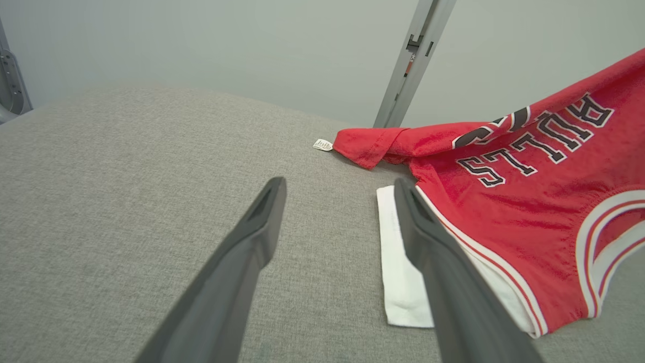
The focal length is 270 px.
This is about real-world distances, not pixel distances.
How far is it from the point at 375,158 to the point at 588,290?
238mm

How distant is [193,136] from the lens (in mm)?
305

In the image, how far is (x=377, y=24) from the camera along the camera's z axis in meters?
0.611

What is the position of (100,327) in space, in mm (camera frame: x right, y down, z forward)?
(-126, 83, 152)

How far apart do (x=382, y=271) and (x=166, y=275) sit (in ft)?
0.518

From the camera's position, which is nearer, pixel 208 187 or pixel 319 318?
pixel 319 318

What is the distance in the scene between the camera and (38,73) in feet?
2.230

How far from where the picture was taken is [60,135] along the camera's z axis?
0.265 meters

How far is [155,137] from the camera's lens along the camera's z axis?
0.289m

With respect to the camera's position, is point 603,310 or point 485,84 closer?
point 603,310

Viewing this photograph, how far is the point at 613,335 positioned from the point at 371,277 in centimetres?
23.1

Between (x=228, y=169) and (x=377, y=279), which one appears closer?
(x=377, y=279)

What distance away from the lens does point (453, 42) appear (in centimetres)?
63.1

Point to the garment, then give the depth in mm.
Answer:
(529,191), 268 mm

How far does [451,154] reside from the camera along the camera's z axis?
316 mm

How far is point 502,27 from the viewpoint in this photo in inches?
23.82

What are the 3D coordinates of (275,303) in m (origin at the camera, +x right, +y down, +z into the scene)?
(-0.031, 0.082, 0.185)

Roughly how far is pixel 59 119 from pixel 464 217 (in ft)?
1.491
